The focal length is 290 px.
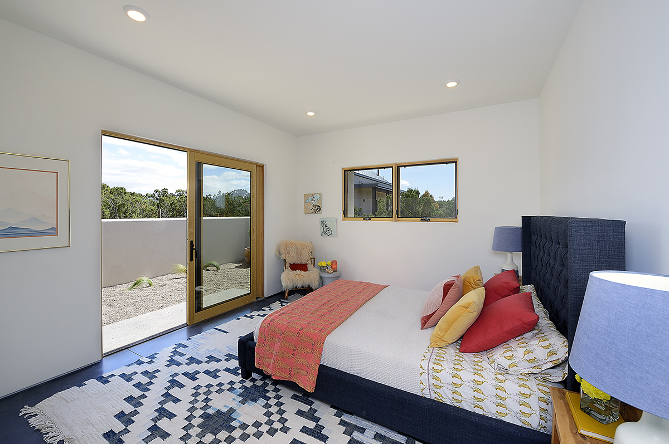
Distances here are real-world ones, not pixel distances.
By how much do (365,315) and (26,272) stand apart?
2765 mm

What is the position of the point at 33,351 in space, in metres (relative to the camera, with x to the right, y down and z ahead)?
(-2.43, 1.05, 2.32)

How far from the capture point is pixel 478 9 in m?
2.01

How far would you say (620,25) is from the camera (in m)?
1.44

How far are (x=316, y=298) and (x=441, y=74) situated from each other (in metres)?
2.63

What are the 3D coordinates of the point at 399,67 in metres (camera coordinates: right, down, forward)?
(0.64, -1.51, 2.81)

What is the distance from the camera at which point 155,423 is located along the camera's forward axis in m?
1.95

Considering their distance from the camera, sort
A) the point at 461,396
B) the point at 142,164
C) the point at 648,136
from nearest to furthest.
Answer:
the point at 648,136 → the point at 461,396 → the point at 142,164

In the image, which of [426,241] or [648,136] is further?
[426,241]

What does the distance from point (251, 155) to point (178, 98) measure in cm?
124

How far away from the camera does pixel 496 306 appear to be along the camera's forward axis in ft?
6.20

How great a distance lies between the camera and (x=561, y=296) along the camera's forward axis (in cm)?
175

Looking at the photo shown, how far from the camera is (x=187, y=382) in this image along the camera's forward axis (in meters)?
2.39

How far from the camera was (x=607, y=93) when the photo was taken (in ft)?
5.21

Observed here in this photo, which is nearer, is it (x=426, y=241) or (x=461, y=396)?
(x=461, y=396)

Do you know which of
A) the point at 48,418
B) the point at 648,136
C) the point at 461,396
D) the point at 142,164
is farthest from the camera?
the point at 142,164

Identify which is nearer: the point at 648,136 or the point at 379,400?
the point at 648,136

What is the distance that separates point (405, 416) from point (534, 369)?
0.79 metres

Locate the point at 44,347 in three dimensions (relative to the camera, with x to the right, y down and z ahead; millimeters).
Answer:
(-2401, 1042, 2375)

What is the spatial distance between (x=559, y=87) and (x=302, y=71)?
7.80ft

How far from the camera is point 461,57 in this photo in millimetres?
2637

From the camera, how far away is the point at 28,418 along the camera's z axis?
1.97 m

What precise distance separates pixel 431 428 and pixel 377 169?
11.9 feet
